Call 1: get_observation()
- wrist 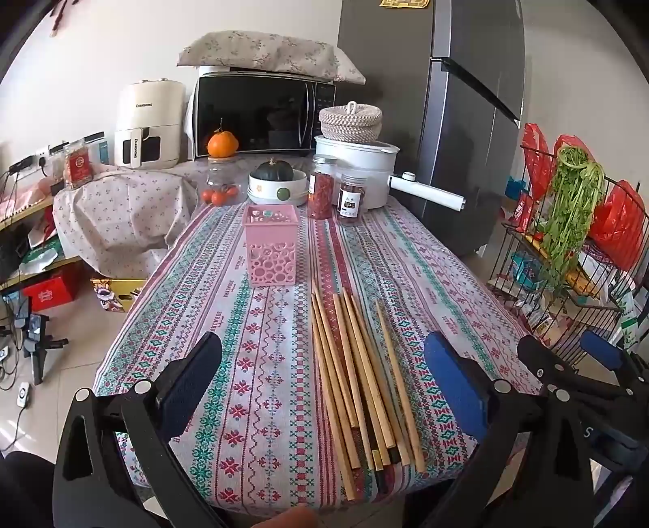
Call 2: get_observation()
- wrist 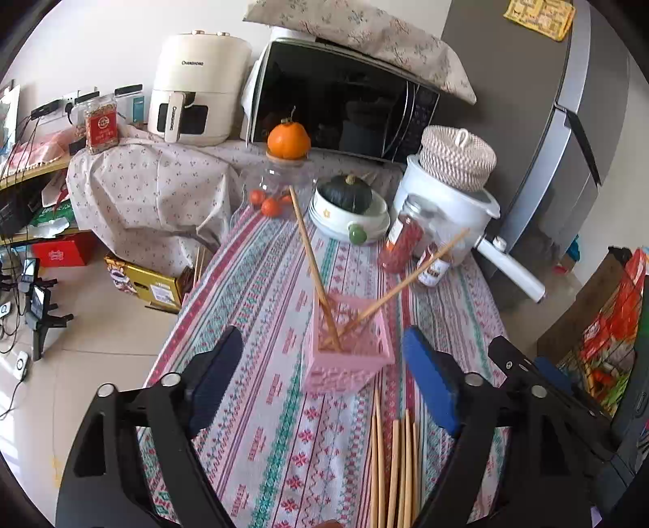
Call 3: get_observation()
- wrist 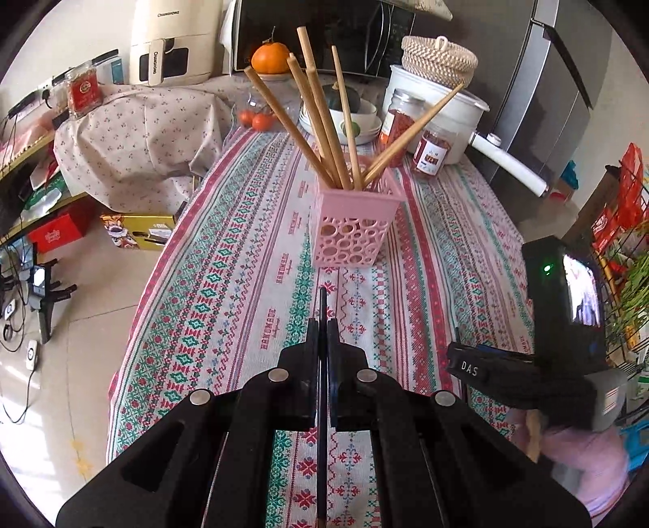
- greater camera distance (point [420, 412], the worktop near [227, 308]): the worktop near [227, 308]
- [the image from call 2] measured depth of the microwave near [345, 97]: 47.1 cm
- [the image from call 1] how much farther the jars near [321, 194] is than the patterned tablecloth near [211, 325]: 27.6 cm
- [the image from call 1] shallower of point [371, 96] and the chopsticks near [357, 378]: the chopsticks near [357, 378]
